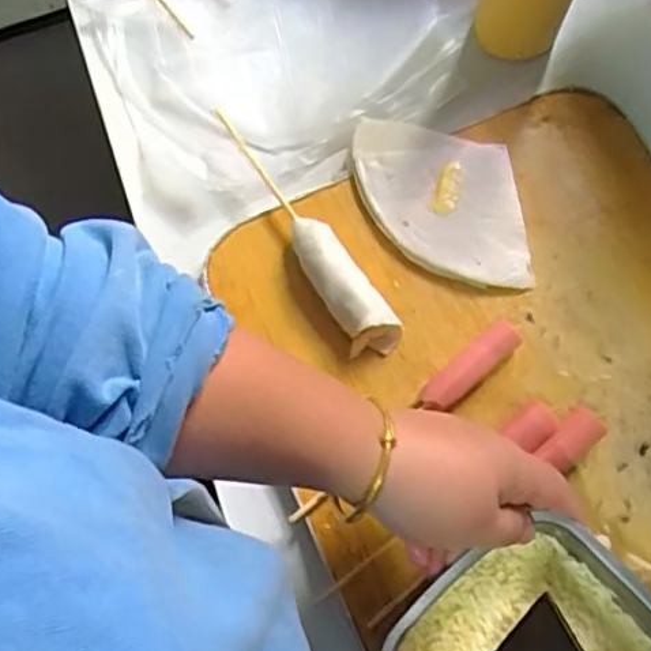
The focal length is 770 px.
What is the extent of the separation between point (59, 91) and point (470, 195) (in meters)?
0.36

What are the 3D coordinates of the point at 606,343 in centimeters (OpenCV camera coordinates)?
(16.9, 1.1, 47.0)

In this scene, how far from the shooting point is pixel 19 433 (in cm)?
21.9

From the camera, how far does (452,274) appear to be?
479 mm

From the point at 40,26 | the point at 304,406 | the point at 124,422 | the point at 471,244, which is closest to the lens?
the point at 124,422

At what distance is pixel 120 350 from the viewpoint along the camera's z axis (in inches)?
11.12

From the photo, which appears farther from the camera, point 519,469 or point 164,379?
point 519,469

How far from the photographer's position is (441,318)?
47.1 centimetres

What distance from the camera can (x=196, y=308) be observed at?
30.6cm

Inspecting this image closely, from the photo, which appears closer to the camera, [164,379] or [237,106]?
[164,379]

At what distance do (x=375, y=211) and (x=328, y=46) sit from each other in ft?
0.42

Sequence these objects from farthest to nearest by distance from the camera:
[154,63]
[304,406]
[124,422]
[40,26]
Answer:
[40,26]
[154,63]
[304,406]
[124,422]

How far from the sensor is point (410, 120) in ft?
1.72

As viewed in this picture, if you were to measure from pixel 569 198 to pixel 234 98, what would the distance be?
0.23 m

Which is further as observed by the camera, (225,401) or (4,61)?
(4,61)

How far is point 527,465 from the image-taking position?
1.208 feet

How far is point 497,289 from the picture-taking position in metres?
0.48

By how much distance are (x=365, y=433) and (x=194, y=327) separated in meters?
0.09

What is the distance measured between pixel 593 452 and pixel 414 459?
0.15 m

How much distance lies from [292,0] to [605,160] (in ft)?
0.79

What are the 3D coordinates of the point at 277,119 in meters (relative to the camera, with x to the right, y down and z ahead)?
(-0.033, -0.140, 0.523)

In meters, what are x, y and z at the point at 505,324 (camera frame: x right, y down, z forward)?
(0.107, 0.000, 0.464)

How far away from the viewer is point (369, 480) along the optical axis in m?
0.34
